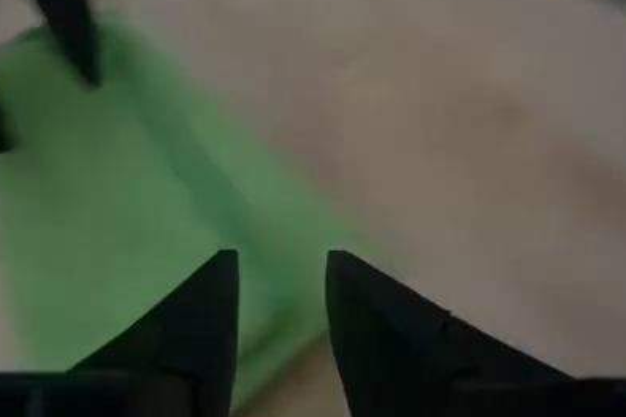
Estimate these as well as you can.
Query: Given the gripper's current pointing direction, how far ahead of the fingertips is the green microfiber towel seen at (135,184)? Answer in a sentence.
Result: Measured along the approach axis, the fingertips are short of the green microfiber towel seen at (135,184) by 11 centimetres.
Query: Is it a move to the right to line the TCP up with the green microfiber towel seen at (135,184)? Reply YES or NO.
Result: NO
